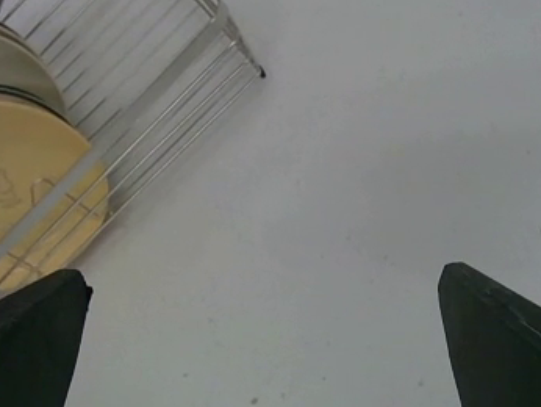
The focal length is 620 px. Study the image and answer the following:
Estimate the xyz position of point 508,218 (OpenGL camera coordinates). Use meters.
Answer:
(0.163, -0.010, -0.419)

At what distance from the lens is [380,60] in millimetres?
519

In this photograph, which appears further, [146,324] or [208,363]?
[146,324]

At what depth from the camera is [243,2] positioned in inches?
24.66

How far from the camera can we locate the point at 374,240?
0.464 metres

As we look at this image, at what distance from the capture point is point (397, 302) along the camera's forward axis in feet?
1.436

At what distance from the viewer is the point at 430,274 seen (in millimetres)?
433

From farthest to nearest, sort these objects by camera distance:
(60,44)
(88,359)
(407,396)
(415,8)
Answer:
(60,44)
(88,359)
(415,8)
(407,396)

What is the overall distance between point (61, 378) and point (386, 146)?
0.387 meters

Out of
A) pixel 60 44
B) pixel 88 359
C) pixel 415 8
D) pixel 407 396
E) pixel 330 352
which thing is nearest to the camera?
pixel 407 396

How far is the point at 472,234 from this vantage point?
42.7cm

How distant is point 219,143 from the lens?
0.575m

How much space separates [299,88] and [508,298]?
453 mm

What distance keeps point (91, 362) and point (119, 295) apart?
0.211 ft

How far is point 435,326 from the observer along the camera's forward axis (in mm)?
419

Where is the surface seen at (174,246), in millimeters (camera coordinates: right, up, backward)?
(-86, -39, -559)

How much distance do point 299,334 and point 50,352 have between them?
35.2cm

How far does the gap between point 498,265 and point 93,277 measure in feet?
1.224

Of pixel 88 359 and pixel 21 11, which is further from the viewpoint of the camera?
pixel 21 11

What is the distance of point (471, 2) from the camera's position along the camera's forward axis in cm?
49.4

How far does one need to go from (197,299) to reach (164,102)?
214 millimetres

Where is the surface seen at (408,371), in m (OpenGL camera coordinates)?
(0.094, -0.114, -0.418)
